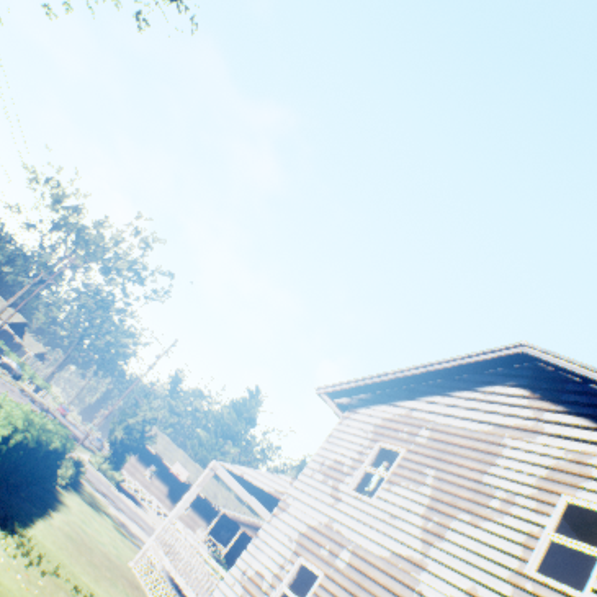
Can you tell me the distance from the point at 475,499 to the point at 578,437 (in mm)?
2304

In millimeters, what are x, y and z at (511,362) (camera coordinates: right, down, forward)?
(5051, 1547, 13224)

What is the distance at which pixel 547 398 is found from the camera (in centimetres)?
1187

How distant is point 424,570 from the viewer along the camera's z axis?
34.4ft

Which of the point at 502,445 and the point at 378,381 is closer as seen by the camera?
the point at 502,445

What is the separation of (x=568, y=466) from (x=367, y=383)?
6.22m

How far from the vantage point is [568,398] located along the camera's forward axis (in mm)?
11525

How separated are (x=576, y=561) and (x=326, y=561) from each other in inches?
236

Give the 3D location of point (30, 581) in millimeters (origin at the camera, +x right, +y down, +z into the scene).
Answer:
(-4670, 4909, 8668)

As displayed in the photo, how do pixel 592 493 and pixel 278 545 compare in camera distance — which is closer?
pixel 592 493

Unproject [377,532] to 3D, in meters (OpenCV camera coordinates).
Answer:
(1.68, 5.21, 11.90)

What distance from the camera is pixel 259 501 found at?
1954 cm

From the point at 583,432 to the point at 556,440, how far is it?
49 centimetres

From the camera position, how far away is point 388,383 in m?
15.5

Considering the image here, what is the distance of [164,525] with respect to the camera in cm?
1784

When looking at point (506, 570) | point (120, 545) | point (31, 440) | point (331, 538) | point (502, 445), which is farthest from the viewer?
point (120, 545)

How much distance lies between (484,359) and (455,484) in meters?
3.26

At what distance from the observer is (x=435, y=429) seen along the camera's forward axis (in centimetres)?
1324

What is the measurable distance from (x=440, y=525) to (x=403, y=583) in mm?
1357

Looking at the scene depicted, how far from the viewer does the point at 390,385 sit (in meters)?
15.6

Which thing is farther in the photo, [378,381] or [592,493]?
[378,381]

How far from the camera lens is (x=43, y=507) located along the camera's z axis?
1433 cm

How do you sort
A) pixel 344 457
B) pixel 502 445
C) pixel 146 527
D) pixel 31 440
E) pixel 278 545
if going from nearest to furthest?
1. pixel 31 440
2. pixel 502 445
3. pixel 278 545
4. pixel 344 457
5. pixel 146 527
